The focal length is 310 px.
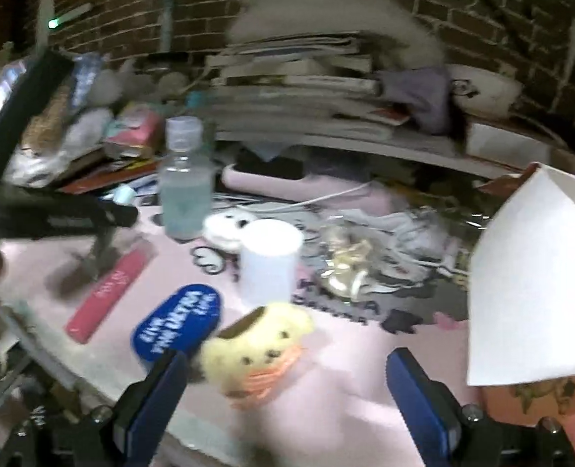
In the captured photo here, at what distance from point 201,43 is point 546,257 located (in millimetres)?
850

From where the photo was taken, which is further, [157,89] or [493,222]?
[157,89]

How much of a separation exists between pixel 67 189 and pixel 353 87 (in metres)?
0.371

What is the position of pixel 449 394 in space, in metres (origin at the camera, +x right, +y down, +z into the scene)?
(0.051, 0.048, 0.074)

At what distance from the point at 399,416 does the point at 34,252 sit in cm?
33.9

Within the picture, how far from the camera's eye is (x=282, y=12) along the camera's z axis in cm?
41.5

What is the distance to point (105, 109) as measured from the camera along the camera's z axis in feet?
1.146

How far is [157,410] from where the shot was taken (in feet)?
0.253

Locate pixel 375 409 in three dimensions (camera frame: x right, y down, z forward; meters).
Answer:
(0.051, 0.099, 0.147)

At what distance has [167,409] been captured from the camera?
0.276ft

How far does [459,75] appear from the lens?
0.305 m

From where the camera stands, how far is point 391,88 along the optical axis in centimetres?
33.9

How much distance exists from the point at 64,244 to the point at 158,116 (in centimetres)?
22.7

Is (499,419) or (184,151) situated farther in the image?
(184,151)

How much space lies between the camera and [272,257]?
0.177 metres

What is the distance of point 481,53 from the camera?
467 mm

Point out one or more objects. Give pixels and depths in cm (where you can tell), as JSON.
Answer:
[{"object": "white paper box", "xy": [555, 281]}, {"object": "yellow plush toy", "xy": [259, 350], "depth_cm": 14.9}]

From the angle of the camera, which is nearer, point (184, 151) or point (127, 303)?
point (127, 303)
